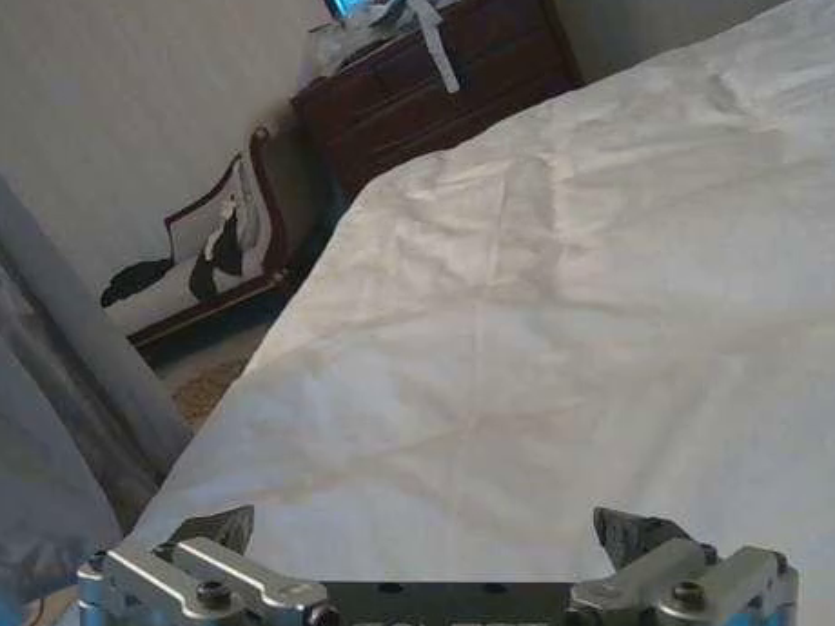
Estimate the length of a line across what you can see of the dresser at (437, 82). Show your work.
True span ≈ 117.4 cm
Edge pixels: (312, 145), (559, 22)
Apparent span = √((559 - 312)² + (145 - 22)²) = 276 px
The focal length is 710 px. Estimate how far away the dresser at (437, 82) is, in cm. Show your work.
Depth = focal length × true span / apparent span = 710 × 117.4 / 276 = 302.0 cm
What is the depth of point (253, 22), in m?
3.49
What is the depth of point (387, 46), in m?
2.98
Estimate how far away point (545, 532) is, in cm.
46.7
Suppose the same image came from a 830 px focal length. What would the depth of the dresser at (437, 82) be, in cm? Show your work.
Depth = focal length × true span / apparent span = 830 × 117.4 / 276 = 353.1 cm
